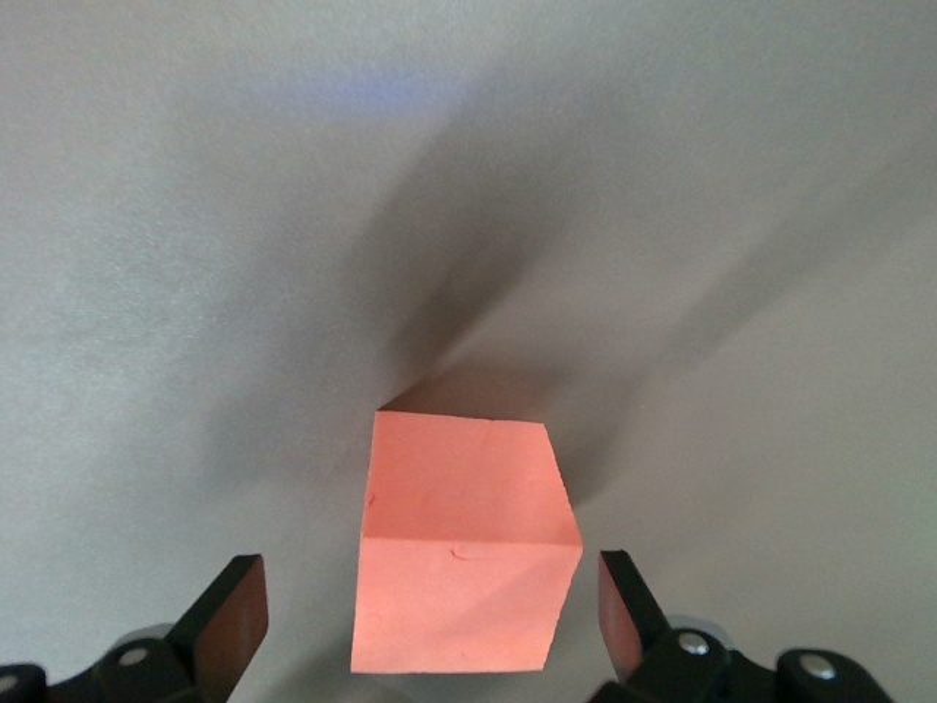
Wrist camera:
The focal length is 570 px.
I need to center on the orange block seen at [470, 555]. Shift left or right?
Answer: right
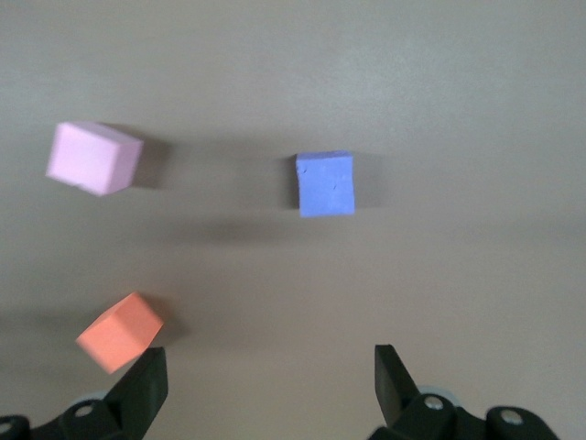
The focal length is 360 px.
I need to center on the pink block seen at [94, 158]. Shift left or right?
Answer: left
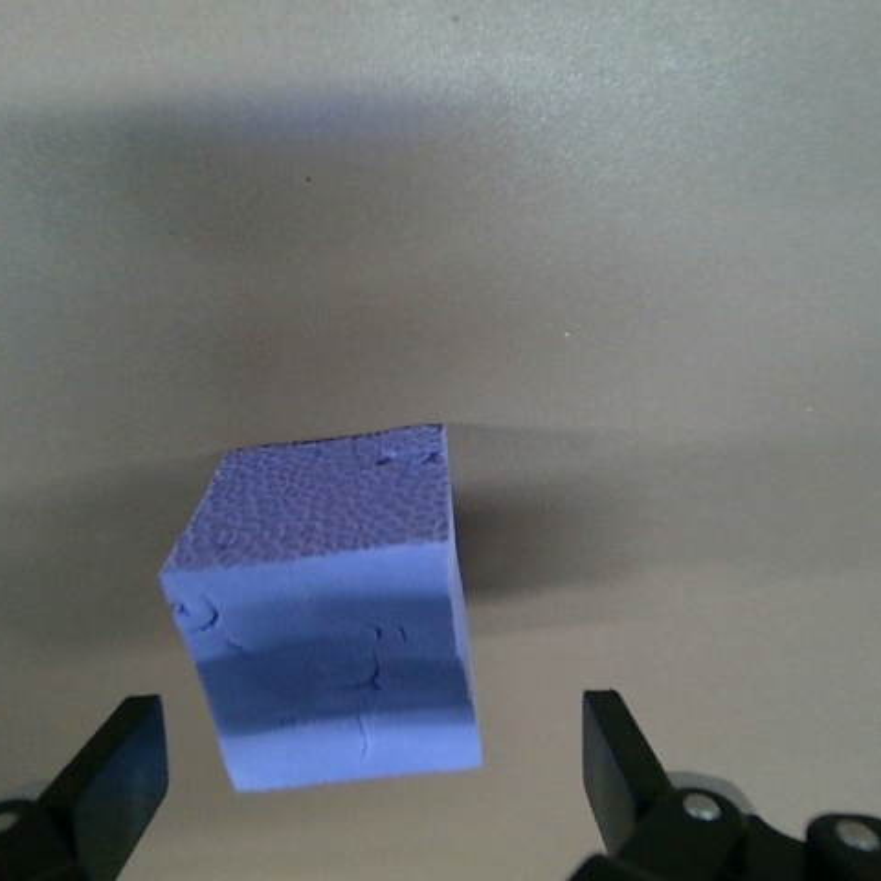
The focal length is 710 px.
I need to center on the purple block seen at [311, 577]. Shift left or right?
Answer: left
